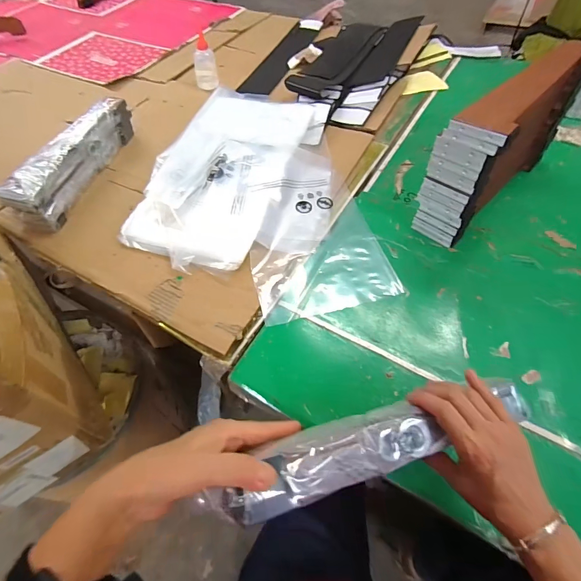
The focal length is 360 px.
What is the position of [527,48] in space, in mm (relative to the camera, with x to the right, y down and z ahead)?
(698, -718, 1093)

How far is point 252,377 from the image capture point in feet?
1.806

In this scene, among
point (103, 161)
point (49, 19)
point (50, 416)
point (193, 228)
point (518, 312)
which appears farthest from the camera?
point (49, 19)

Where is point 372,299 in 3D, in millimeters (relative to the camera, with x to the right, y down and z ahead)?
(135, 13, 610)

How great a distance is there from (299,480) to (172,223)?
20.37 inches

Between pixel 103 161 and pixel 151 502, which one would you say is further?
pixel 103 161

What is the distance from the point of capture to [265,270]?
0.643 metres

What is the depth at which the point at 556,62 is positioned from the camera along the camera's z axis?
0.567 m

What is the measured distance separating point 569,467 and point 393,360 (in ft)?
0.767

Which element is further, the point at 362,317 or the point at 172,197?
the point at 172,197

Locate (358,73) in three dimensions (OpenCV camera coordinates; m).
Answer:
(0.180, -0.580, 0.956)

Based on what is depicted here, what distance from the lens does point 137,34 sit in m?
1.142

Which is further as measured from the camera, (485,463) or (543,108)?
(543,108)

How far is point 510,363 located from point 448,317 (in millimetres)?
102

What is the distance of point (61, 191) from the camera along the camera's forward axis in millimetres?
692

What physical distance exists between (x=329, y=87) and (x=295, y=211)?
1.356 feet

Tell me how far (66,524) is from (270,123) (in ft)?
2.614

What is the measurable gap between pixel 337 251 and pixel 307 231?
0.076 m

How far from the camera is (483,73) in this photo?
3.256ft

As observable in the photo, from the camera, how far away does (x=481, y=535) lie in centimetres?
44.9

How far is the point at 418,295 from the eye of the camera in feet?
2.018

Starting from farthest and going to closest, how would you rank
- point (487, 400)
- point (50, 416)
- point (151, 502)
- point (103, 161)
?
1. point (103, 161)
2. point (50, 416)
3. point (487, 400)
4. point (151, 502)

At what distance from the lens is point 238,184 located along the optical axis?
2.387 feet
